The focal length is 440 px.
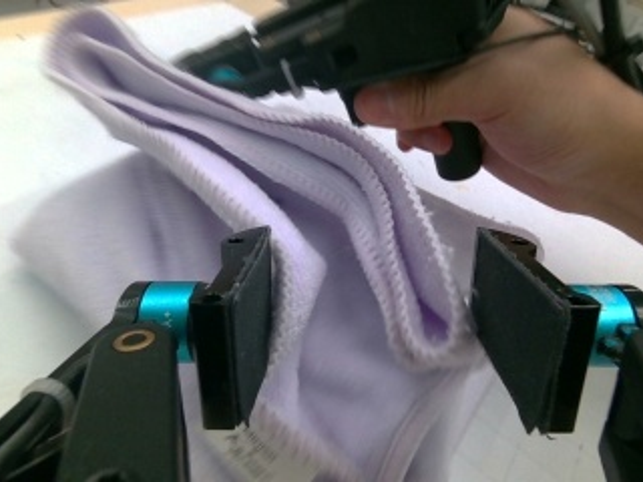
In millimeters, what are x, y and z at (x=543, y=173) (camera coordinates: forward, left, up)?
(183, -94, 29)

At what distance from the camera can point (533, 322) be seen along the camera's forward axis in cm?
7.6

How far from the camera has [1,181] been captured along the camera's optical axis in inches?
8.90

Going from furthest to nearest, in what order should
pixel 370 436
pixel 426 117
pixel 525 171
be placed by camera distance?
pixel 525 171
pixel 426 117
pixel 370 436

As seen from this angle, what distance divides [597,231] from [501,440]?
0.630 ft

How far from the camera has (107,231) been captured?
6.62 inches

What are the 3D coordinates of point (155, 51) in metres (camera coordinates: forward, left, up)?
(0.347, 0.131, 0.151)

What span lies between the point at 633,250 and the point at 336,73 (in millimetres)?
263

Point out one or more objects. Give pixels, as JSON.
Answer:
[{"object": "lilac towel", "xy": [346, 252]}]

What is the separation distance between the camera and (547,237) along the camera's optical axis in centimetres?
28.7

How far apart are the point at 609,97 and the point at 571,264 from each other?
143mm

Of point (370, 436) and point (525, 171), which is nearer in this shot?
point (370, 436)

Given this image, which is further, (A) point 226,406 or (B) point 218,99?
(B) point 218,99

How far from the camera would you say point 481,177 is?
0.32 metres

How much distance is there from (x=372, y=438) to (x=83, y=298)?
11.4 cm

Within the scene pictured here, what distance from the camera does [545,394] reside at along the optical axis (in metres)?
0.07

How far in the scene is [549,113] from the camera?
16.3 cm

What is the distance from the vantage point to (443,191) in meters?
0.30
